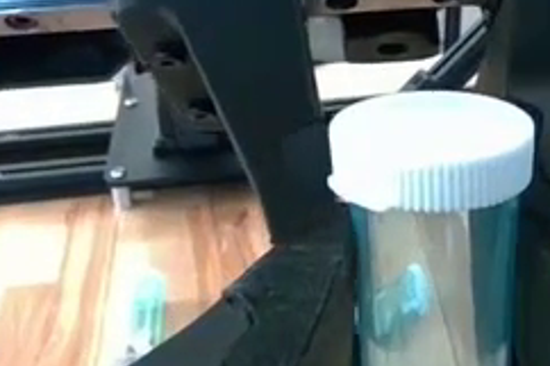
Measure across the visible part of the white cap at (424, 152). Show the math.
Actual size ≈ 2.6 cm
Opposite edges: (332, 152), (532, 152)
Size in pixels = 532 - 332 = 200 px
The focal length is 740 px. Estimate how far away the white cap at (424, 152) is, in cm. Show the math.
Distance from the camera = focal length * actual size / size in pixels = 740 * 2.6 / 200 = 9.6 cm
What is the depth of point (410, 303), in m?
0.100
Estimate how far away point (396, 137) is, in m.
0.098
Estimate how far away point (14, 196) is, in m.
0.495
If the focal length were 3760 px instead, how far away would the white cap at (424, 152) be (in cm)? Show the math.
Distance from the camera = focal length * actual size / size in pixels = 3760 * 2.6 / 200 = 48.9 cm
